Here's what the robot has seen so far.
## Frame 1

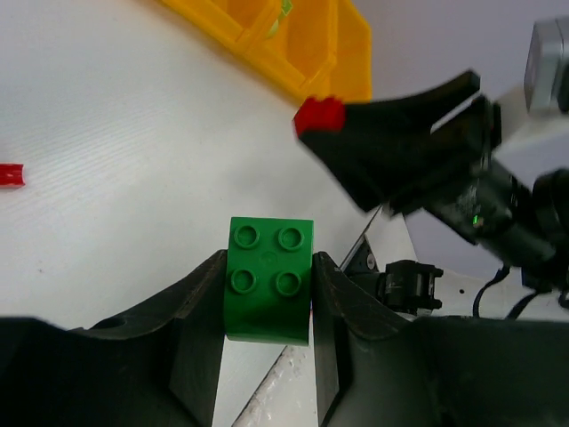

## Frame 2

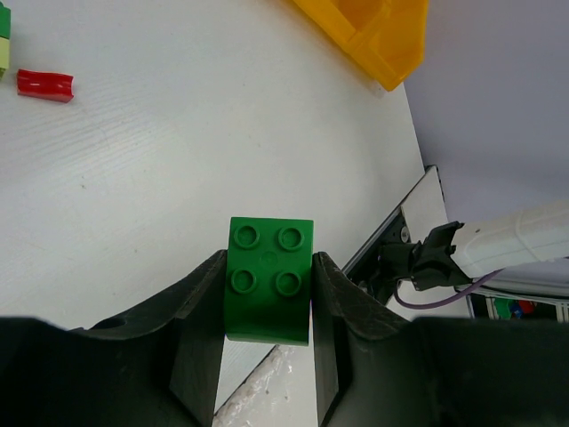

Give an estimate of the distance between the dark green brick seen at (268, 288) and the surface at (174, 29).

30.3 cm or so.

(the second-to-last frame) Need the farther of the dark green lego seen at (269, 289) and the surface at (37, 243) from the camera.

The surface at (37, 243), by depth.

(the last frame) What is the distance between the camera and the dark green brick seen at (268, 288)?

12.7 cm.

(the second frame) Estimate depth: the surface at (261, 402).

It's roughly 40.2 cm from the lens.

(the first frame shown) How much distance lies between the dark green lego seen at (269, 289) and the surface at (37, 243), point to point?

I'd say 23.1 cm.

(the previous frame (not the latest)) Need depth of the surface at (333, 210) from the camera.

It's roughly 59.1 cm from the lens.

